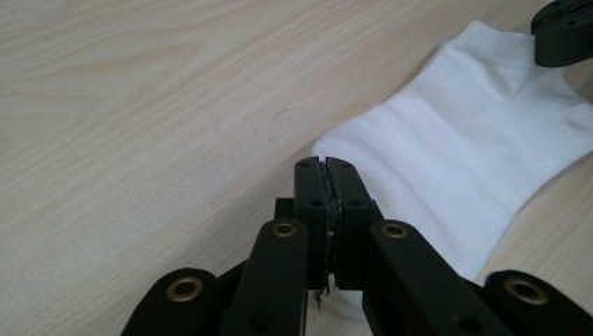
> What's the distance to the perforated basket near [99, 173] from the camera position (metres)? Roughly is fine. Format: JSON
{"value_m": null}
> For point [81, 233] and the sock near [448, 161], which is farther from the camera? Format: JSON
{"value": "sock near [448, 161]"}
> the depth at point [424, 88] (metres)? Roughly is fine. Format: JSON
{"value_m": 0.16}
